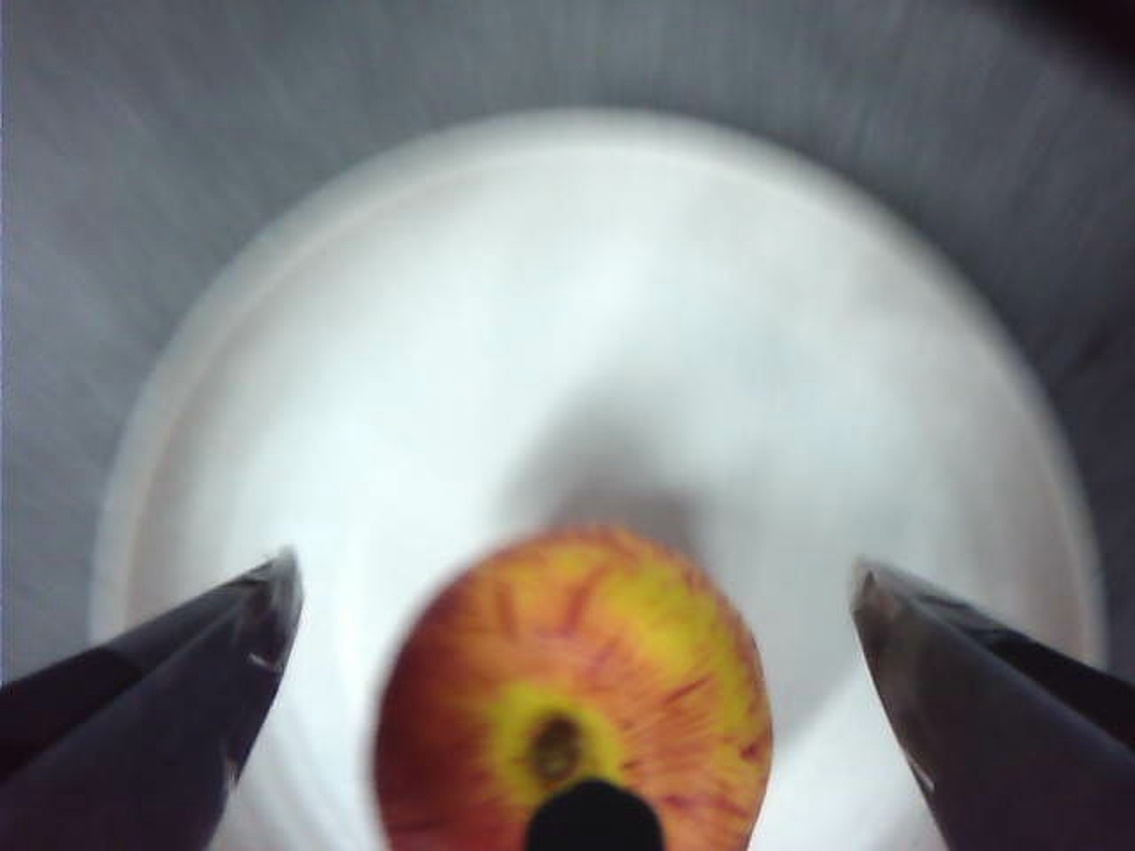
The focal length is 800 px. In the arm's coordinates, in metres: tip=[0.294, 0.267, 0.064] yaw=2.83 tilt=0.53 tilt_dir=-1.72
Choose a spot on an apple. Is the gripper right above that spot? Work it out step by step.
Apple: pixel (577, 701)
Spot straight below the gripper: (580, 577)
Error right in the picture: about 0.001 m
Error up in the picture: about -0.017 m
Picture right, in the arm's axes = (cos(yaw), sin(yaw)) = (cos(2.83), sin(2.83)) = (-0.952, 0.307)
Picture up, in the arm's axes = (-sin(yaw), cos(yaw)) = (-0.307, -0.952)
Move = error right * picture right + error up * picture up = 0.001 * (-0.952, 0.307) + (-0.017) * (-0.307, -0.952) = (0.004, 0.016) m
New position = tip + move = (0.294, 0.267) + (0.004, 0.016) = (0.298, 0.283) m
Length of the move = sqrt(0.004^2 + 0.016^2) = 0.016 m
Lined up (within 0.02 m)? 0.016 < 0.02, so yes
